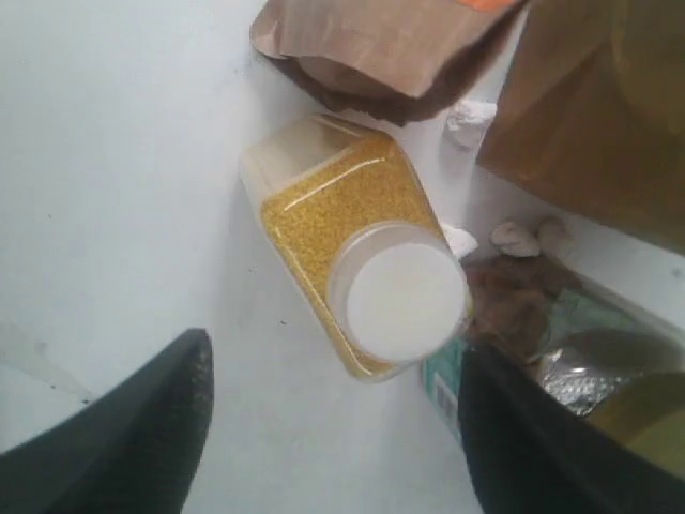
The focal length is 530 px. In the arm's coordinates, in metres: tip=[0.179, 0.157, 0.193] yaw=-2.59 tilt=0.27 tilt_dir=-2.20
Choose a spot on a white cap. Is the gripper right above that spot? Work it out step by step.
White cap: at (405, 299)
Going straight down, the gripper lands at: (294, 289)
Error right in the image ≈ 0.027 m
Error up in the image ≈ 0.006 m
Image right, in the arm's axes = (cos(yaw), sin(yaw)) = (cos(-2.59), sin(-2.59)) = (-0.852, -0.524)
Image up, in the arm's axes = (-sin(yaw), cos(yaw)) = (0.524, -0.852)
Move = error right × image right + error up × image up = 0.027 × (-0.852, -0.524) + 0.006 × (0.524, -0.852) = (-0.020, -0.019) m
New position = tip + move = (0.179, 0.157) + (-0.020, -0.019) = (0.159, 0.138) m
Distance to move = √((-0.020)² + (-0.019)²) = 0.028 m
Lined up (within 0.02 m)? 0.028 ≥ 0.02, so no
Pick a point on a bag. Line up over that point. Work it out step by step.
Bag: at (598, 118)
Going straight down, the gripper lands at: (294, 289)
Error right in the image ≈ 0.146 m
Error up in the image ≈ 0.054 m
Image right, in the arm's axes = (cos(yaw), sin(yaw)) = (cos(-2.59), sin(-2.59)) = (-0.852, -0.524)
Image up, in the arm's axes = (-sin(yaw), cos(yaw)) = (0.524, -0.852)
Move = error right × image right + error up × image up = 0.146 × (-0.852, -0.524) + 0.054 × (0.524, -0.852) = (-0.096, -0.123) m
New position = tip + move = (0.179, 0.157) + (-0.096, -0.123) = (0.083, 0.034) m
Distance to move = √((-0.096)² + (-0.123)²) = 0.156 m
Lined up to begin with (within 0.02 m)? 0.156 ≥ 0.02, so no
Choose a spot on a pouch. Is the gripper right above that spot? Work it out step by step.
Pouch: at (375, 53)
Going straight down, the gripper lands at: (294, 289)
Error right in the image ≈ 0.022 m
Error up in the image ≈ 0.074 m
Image right, in the arm's axes = (cos(yaw), sin(yaw)) = (cos(-2.59), sin(-2.59)) = (-0.852, -0.524)
Image up, in the arm's axes = (-sin(yaw), cos(yaw)) = (0.524, -0.852)
Move = error right × image right + error up × image up = 0.022 × (-0.852, -0.524) + 0.074 × (0.524, -0.852) = (0.020, -0.075) m
New position = tip + move = (0.179, 0.157) + (0.020, -0.075) = (0.199, 0.082) m
Distance to move = √(0.020² + (-0.075)²) = 0.078 m
Lined up (within 0.02 m)? 0.078 ≥ 0.02, so no
